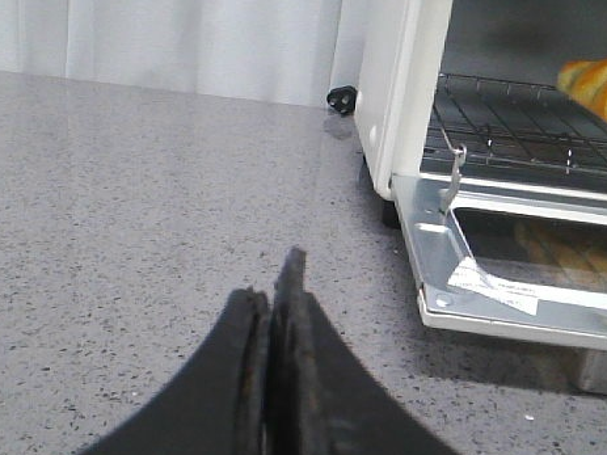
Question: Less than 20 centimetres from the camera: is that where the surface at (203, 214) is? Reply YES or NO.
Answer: NO.

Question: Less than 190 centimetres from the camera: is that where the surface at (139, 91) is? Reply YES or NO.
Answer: YES.

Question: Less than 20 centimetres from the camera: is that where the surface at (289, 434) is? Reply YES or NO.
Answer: YES.

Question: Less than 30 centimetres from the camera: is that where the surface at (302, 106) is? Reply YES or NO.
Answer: NO.

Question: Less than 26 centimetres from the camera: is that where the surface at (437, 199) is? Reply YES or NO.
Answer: NO.

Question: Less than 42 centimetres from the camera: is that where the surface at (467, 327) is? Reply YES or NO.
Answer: YES.

